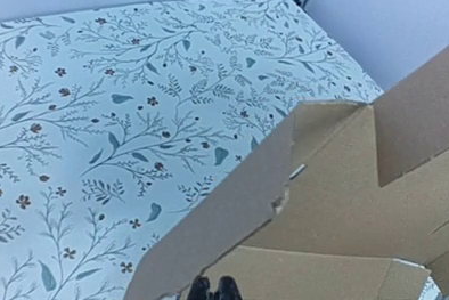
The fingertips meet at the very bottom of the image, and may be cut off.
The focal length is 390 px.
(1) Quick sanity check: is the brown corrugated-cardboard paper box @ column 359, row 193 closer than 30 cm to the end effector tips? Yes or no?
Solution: yes
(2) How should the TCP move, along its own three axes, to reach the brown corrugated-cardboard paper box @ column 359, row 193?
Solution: 11.1 cm right, 9.8 cm down and 15.7 cm forward
